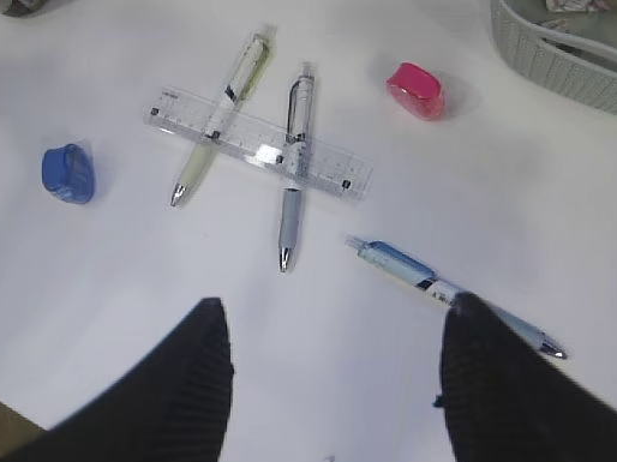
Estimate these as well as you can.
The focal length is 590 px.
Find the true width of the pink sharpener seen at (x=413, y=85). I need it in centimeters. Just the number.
3.8

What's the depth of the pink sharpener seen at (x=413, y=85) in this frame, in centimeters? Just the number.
37.4

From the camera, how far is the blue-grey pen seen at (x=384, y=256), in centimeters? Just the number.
37.7

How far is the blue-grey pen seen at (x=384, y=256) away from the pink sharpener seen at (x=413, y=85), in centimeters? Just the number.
11.0

